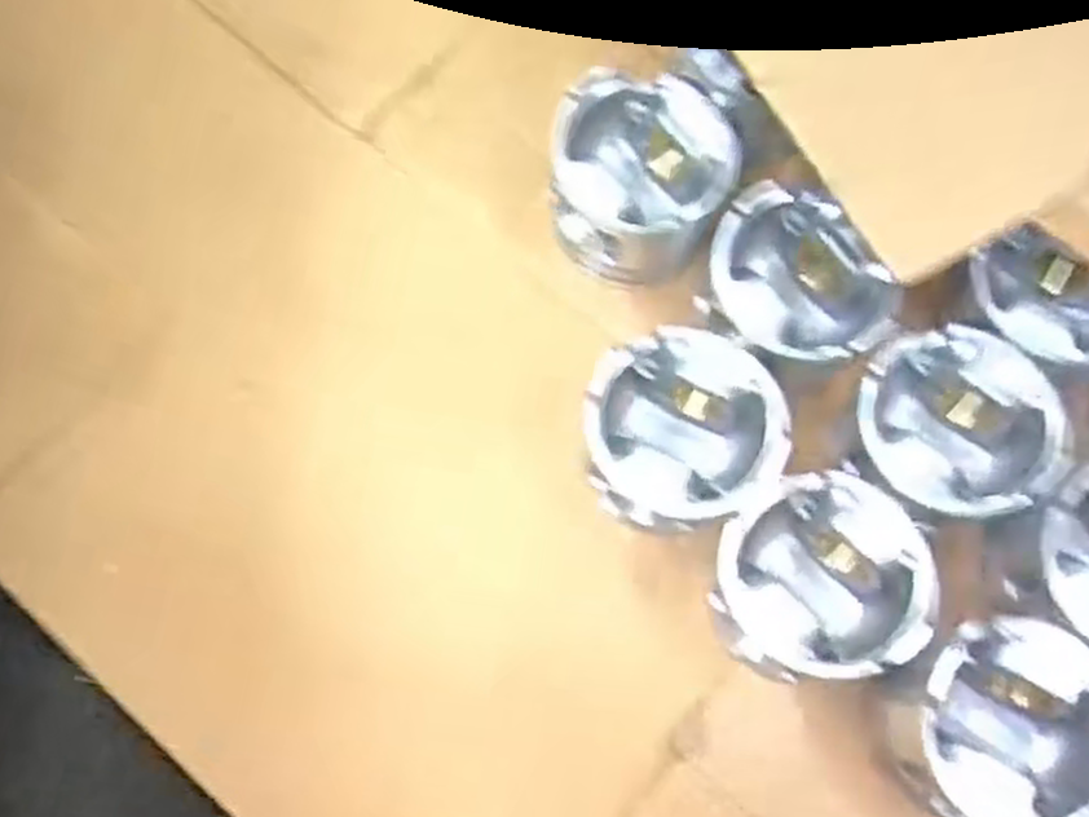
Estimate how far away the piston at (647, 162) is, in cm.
65.9
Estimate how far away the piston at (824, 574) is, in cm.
59.6
